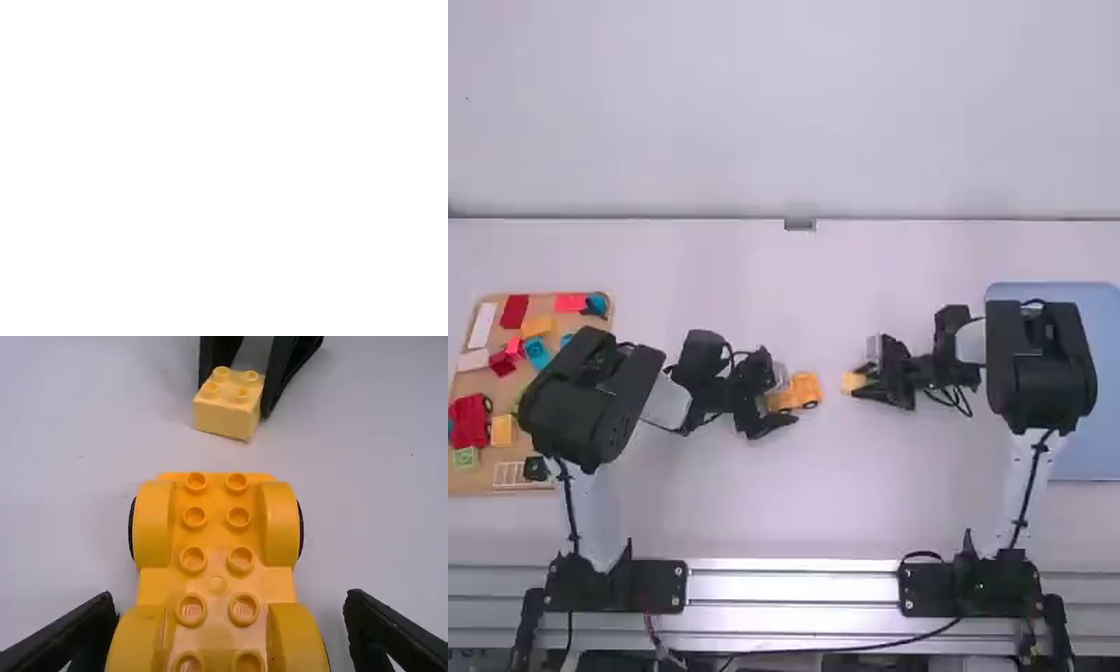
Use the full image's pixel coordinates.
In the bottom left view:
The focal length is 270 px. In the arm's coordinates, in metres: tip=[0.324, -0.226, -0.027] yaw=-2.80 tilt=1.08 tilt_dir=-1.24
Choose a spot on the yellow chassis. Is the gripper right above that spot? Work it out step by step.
Yellow chassis: at (218, 560)
Spot straight below the gripper: (231, 605)
Offset right in the image ~ -0.005 m
Offset up in the image ~ 0.011 m
Image right, in the arm's axes = (cos(yaw), sin(yaw)) = (cos(-2.80), sin(-2.80)) = (-0.942, -0.335)
Image up, in the arm's axes = (-sin(yaw), cos(yaw)) = (0.335, -0.942)
Move = offset right * image right + offset up * image up = -0.005 * (-0.942, -0.335) + 0.011 * (0.335, -0.942) = (0.008, -0.009) m
Target = tip + move = (0.324, -0.226) + (0.008, -0.009) = (0.332, -0.235) m
Distance to move = sqrt(0.008**2 + (-0.009)**2) = 0.012 m
Lined up (within 0.02 m)? 0.012 < 0.02, so yes
